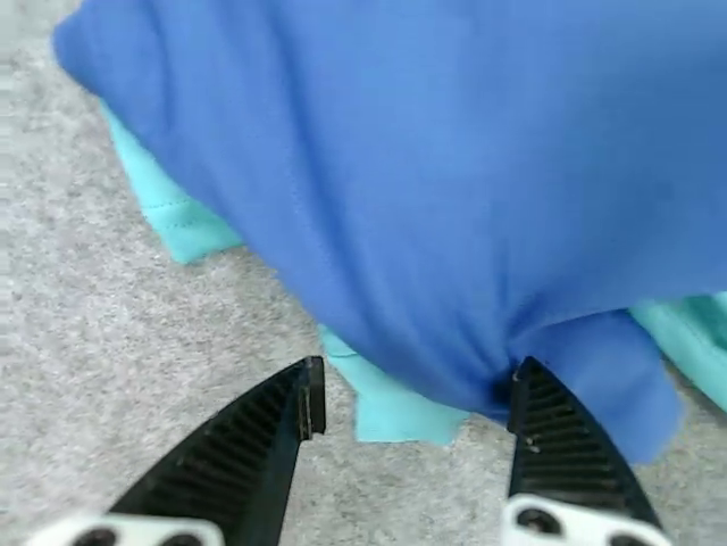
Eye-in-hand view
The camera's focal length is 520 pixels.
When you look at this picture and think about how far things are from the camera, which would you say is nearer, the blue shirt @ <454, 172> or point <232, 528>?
Point <232, 528>, by the look of it.
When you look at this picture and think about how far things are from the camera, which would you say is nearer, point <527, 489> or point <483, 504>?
Point <527, 489>, by the look of it.
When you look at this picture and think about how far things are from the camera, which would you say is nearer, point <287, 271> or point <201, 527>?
Point <201, 527>, by the look of it.
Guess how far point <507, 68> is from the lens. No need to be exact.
4 inches, roughly.
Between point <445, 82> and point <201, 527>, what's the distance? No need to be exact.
Around 4 inches, point to point.
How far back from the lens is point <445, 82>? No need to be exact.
That's 4 inches.
